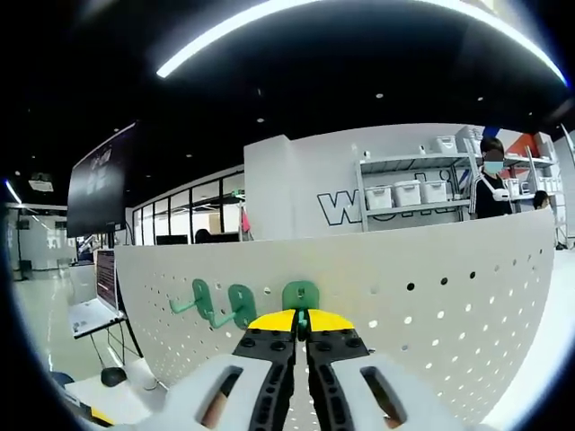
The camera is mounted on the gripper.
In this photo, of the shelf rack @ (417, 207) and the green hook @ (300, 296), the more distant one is the shelf rack.
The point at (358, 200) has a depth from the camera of 2.527 meters.
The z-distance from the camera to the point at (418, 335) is 0.100 meters.
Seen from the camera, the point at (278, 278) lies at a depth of 0.135 meters.
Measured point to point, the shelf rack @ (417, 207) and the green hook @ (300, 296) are 2.060 meters apart.
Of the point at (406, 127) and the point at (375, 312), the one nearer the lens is the point at (375, 312).
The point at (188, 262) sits 0.168 meters from the camera.
